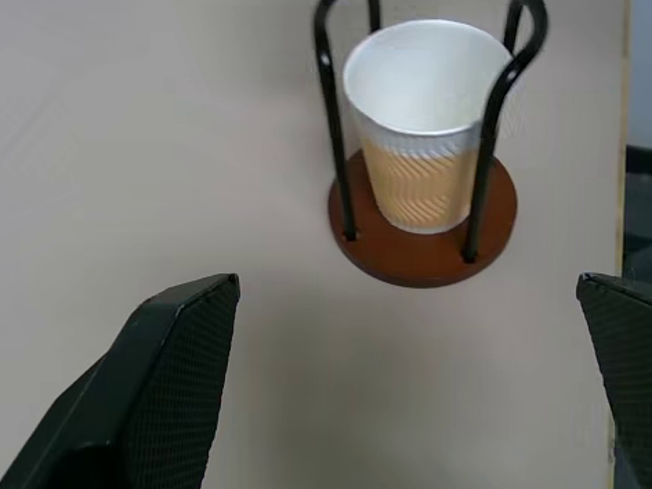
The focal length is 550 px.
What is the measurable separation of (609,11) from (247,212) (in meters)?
0.29

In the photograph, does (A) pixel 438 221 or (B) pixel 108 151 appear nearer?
(A) pixel 438 221

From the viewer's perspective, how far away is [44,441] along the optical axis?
0.201 ft

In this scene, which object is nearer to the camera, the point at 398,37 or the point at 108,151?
the point at 398,37

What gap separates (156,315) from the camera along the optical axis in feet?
0.26

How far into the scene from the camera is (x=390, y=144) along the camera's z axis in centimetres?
22.7

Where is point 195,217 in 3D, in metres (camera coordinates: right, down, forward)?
(-0.076, -0.016, 0.325)

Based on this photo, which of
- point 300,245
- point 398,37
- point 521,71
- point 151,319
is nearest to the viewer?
point 151,319

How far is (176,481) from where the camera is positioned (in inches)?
2.87

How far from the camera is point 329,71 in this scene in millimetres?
228

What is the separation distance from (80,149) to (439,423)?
285mm

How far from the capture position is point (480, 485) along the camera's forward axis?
228 millimetres

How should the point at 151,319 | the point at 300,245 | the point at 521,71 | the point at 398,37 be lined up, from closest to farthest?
the point at 151,319 < the point at 521,71 < the point at 398,37 < the point at 300,245

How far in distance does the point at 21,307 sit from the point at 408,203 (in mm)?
219

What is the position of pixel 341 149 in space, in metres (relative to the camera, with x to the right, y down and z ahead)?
(0.008, -0.044, 0.257)

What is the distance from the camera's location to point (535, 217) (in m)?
0.30

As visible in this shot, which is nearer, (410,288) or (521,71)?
(521,71)

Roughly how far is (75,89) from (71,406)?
39.2cm

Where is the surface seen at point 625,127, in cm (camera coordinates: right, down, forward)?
(18.3, -7.2, 32.4)

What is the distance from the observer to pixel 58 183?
1.157 ft

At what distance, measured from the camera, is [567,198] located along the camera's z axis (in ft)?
0.99

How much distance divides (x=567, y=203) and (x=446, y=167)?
4.24 inches
